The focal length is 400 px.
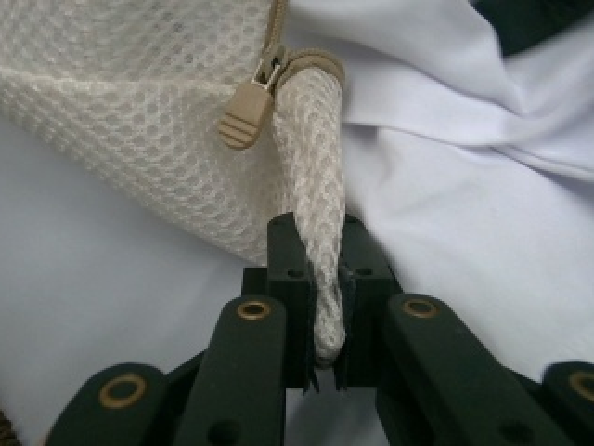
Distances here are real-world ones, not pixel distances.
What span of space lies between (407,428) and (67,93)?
102 mm

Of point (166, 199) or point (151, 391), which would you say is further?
point (166, 199)

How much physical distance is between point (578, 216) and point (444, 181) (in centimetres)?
3.2

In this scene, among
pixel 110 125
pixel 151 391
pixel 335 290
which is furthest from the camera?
pixel 110 125

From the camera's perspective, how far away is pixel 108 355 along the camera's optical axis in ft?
0.337

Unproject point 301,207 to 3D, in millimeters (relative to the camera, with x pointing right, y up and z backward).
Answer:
(1, 3, -81)

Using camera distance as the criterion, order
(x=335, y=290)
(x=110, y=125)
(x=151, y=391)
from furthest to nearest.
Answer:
(x=110, y=125), (x=335, y=290), (x=151, y=391)

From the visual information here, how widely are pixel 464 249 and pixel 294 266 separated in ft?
0.151

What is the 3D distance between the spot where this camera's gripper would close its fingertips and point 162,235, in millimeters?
44

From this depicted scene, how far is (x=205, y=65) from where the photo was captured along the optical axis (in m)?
0.094

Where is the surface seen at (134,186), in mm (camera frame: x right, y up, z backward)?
(-42, 9, -101)

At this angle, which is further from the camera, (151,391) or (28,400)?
(28,400)

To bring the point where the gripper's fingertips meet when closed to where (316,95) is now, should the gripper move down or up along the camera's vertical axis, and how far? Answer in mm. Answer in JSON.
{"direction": "up", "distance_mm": 34}

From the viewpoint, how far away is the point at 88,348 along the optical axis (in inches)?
4.10

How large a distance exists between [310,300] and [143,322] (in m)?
0.058

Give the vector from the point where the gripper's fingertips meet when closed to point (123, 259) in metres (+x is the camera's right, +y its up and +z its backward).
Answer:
(-0.054, -0.003, -0.004)

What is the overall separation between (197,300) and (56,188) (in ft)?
0.224

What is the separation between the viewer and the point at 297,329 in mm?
72

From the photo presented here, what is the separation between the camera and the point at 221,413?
4.8 centimetres

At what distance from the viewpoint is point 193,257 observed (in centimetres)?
11.7

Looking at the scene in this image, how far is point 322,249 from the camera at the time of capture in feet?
0.254

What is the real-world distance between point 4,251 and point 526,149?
15.6 cm

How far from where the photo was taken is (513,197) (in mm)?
105

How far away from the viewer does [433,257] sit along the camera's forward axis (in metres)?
0.094

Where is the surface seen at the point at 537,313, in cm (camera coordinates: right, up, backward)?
(5.3, -2.0, -9.2)

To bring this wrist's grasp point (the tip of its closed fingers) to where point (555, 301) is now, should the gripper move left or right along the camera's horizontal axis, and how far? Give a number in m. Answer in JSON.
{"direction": "right", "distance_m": 0.056}

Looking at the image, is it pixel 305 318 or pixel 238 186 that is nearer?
pixel 305 318
